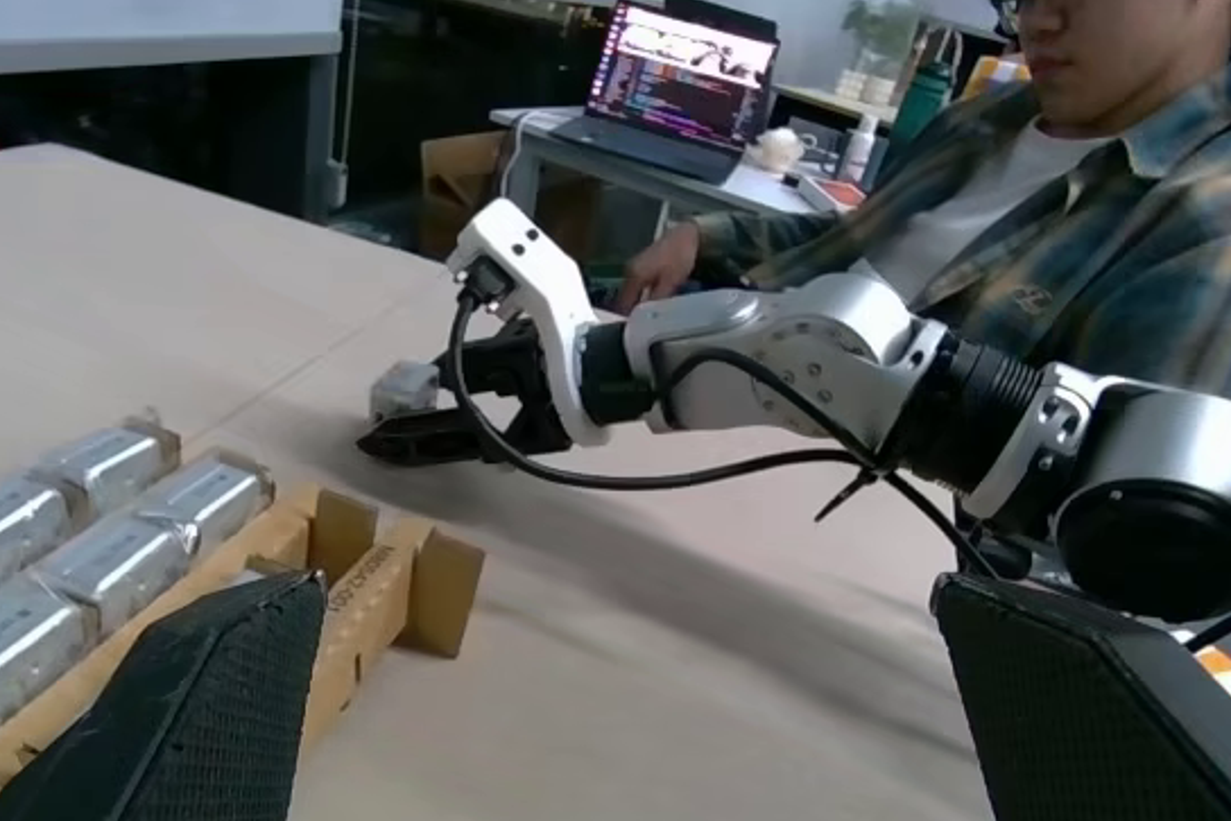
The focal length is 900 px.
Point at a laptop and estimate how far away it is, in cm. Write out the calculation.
Location: (677, 100)
Edge pixels: (598, 67), (763, 116)
Apparent size = √((763 - 598)² + (116 - 67)²) = 172 px
Actual size ≈ 30.1 cm
Distance = focal length × actual size / apparent size = 900 × 30.1 / 172 = 157.5 cm
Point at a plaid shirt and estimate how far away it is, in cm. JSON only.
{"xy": [1125, 270], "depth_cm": 76.0}
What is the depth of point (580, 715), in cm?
34.0
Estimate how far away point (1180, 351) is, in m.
0.723
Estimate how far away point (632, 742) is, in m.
0.333
